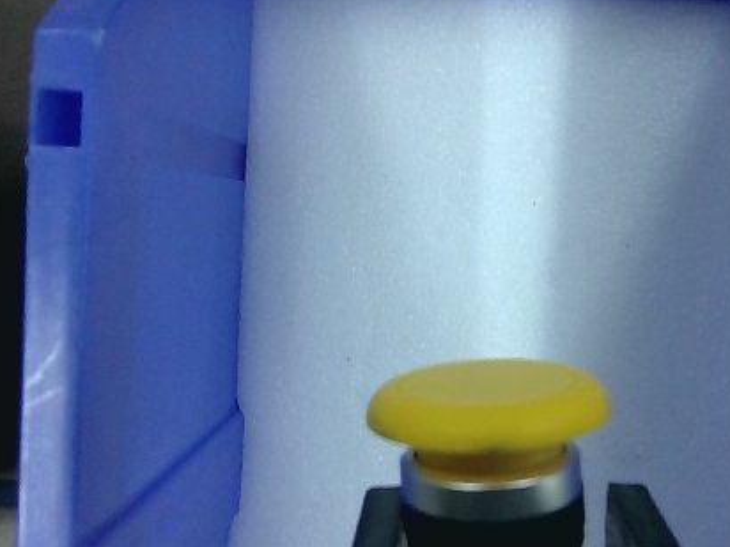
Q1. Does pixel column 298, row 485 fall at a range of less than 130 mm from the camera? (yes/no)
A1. No

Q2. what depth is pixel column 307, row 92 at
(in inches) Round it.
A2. 10

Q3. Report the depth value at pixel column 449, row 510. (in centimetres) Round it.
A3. 13

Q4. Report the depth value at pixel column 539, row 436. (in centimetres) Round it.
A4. 13

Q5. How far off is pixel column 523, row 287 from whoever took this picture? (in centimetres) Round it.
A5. 26

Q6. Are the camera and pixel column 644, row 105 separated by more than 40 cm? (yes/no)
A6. No

